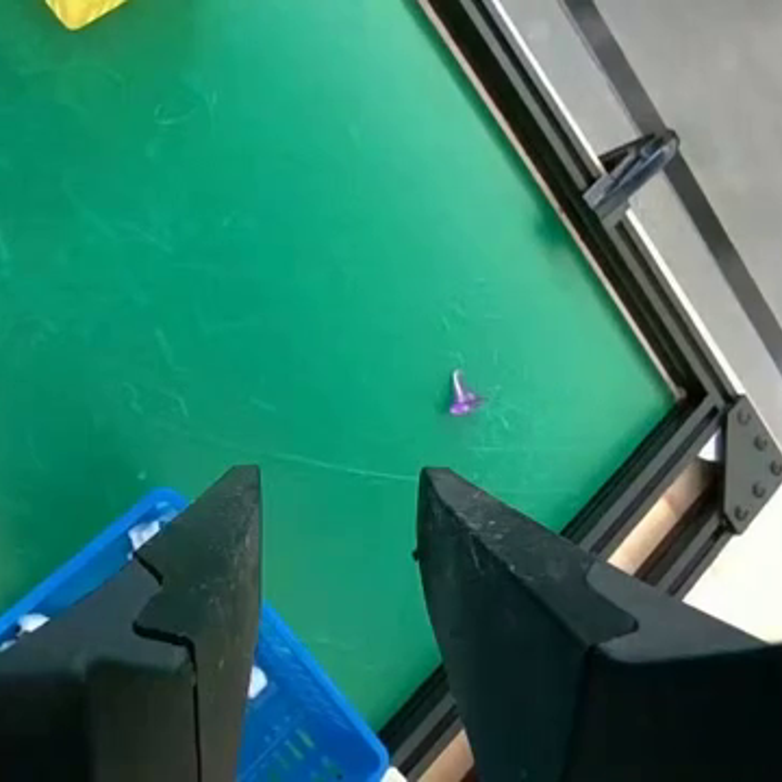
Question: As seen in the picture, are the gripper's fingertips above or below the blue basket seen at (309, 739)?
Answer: Above.

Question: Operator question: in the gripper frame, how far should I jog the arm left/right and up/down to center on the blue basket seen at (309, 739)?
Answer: Left: 0.1 in; down: 8.1 in.

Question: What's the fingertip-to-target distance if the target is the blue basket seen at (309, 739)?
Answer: Approximately 10.0 in.

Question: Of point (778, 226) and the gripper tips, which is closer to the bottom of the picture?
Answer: The gripper tips.

